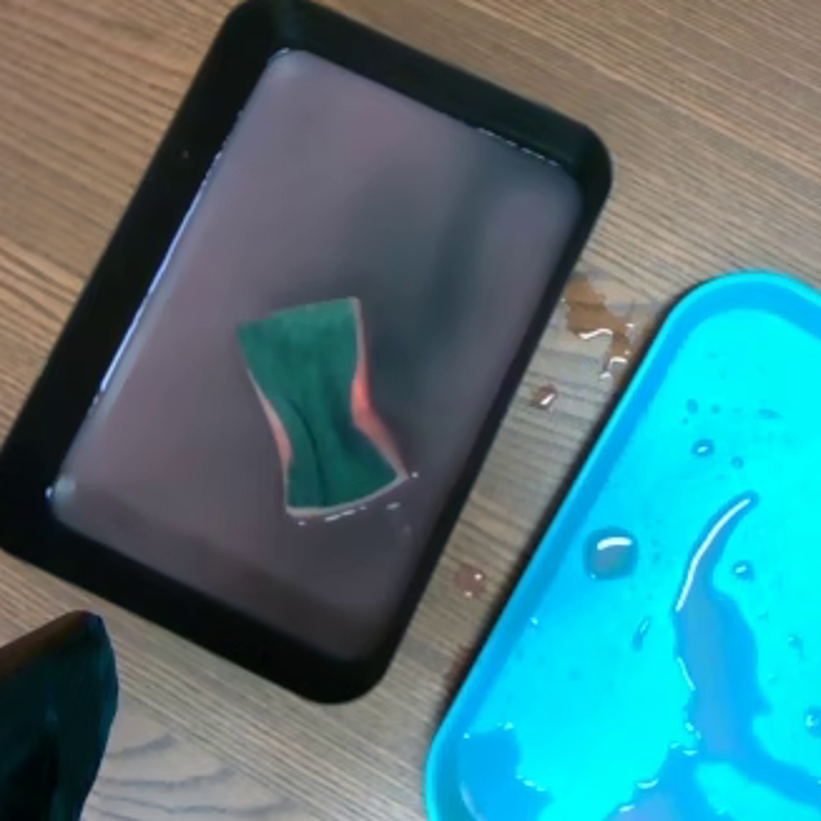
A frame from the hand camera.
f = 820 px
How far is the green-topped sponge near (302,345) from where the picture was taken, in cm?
36
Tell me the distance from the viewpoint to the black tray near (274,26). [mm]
381
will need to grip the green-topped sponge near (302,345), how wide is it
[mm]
45
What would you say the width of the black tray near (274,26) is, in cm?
19
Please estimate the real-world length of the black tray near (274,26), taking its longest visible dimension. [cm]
29
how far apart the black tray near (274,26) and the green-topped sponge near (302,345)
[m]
0.15
